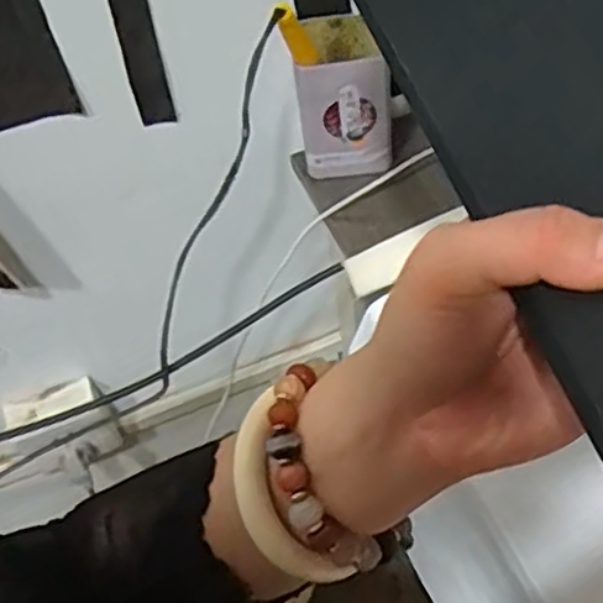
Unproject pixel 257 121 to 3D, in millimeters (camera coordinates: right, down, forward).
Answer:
(-34, -143, 632)

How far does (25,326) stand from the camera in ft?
2.516

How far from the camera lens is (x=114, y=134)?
633 mm

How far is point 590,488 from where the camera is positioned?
0.471 meters

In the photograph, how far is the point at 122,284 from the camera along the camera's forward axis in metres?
0.758

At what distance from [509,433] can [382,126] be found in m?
0.419

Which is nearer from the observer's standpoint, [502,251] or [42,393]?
[502,251]

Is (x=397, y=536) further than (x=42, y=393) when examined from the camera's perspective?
No

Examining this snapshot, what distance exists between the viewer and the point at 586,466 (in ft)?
1.564

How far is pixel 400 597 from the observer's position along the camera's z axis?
1136 mm

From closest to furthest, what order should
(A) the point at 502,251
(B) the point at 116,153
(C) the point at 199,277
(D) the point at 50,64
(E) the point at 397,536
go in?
(A) the point at 502,251 → (E) the point at 397,536 → (D) the point at 50,64 → (B) the point at 116,153 → (C) the point at 199,277

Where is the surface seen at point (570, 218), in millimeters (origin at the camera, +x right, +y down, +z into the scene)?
(70, -22, 201)

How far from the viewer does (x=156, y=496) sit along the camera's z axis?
36.1cm

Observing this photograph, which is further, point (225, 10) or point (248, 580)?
point (225, 10)

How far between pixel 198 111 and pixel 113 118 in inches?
2.56

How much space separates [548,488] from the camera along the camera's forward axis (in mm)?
495

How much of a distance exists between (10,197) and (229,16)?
229 mm

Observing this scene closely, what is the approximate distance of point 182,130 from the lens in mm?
651

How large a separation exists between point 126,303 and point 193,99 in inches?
9.09

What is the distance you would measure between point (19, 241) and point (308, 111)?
0.274 meters

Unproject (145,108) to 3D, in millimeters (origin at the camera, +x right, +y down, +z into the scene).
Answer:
(-118, -149, 621)

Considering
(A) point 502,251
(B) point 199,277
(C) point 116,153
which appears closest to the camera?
(A) point 502,251
